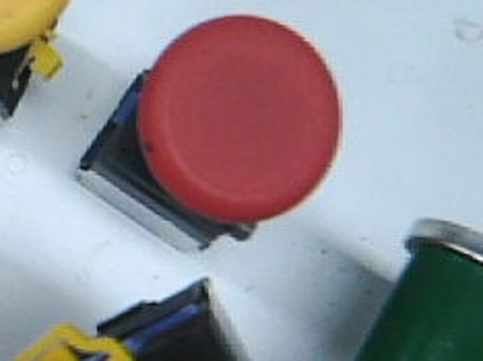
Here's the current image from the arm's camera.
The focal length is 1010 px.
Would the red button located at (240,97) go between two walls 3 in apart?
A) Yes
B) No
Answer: A
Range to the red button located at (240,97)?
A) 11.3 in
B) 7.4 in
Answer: B
